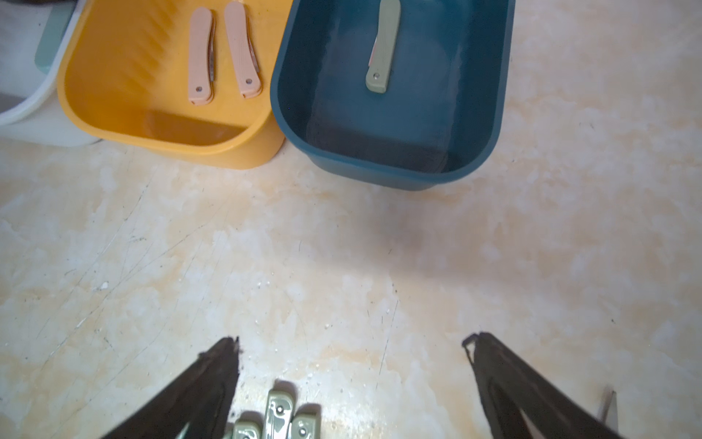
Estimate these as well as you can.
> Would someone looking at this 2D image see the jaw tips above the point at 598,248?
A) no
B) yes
A
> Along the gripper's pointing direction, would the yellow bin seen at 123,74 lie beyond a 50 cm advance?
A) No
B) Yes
A
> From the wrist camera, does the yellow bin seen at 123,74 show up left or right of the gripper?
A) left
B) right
A
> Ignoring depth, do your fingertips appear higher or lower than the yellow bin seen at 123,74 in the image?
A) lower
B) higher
A
